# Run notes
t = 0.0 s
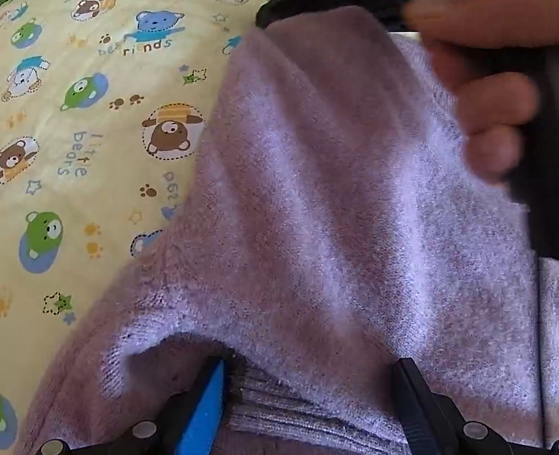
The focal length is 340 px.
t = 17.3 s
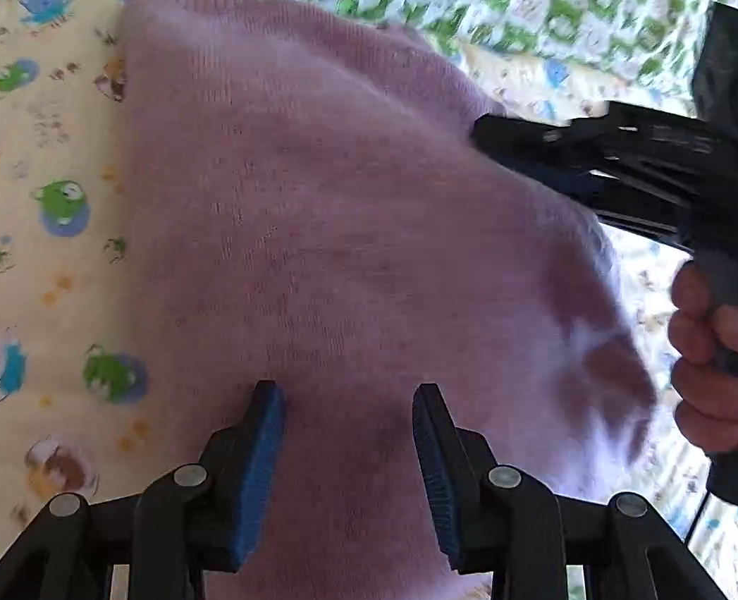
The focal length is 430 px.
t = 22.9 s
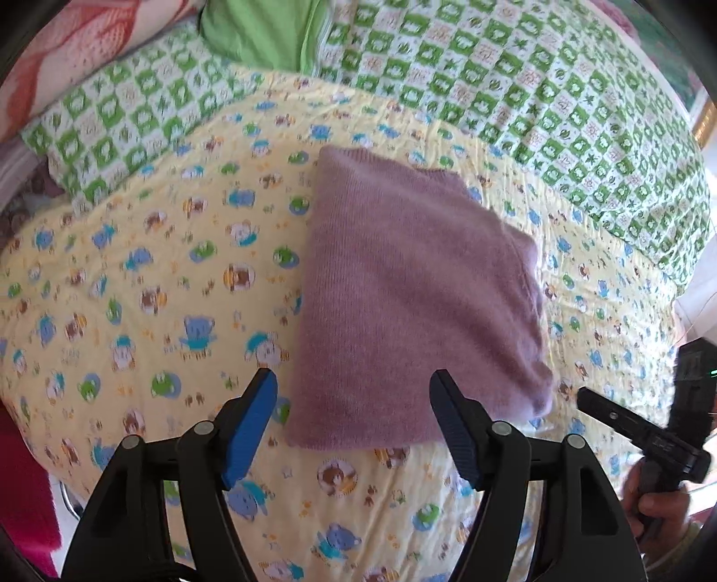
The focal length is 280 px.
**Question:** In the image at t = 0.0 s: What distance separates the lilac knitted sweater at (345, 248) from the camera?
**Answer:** 11.7 cm, roughly.

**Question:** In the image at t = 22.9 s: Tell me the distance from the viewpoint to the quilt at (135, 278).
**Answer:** Around 21.3 cm.

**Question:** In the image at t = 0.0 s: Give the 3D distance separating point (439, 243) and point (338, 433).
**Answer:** I get 8.6 cm.

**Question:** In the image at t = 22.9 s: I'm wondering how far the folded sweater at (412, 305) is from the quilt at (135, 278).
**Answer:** It comes to 26.3 cm.

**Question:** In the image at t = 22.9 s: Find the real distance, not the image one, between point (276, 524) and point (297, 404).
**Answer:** That's roughly 10.1 cm.

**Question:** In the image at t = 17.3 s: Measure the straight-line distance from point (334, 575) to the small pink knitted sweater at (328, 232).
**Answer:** Roughly 11.0 cm.

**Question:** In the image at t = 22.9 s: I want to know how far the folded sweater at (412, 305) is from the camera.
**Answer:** Somewhere near 19.3 cm.

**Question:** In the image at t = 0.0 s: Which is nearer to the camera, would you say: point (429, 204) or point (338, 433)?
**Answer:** Point (338, 433) is nearer.

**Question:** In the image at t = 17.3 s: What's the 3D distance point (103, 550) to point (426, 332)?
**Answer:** Approximately 11.4 cm.

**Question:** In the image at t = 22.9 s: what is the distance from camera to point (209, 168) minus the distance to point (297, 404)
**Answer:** Depth difference is 12.0 cm.

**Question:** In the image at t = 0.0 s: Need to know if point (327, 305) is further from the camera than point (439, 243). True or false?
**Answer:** False

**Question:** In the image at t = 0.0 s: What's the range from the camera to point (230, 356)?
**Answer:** About 10.4 cm from the camera.

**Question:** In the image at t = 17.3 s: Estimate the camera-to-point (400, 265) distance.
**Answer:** Close to 14.8 cm.

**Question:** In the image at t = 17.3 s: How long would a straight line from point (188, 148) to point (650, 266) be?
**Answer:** Estimated: 39.7 cm.

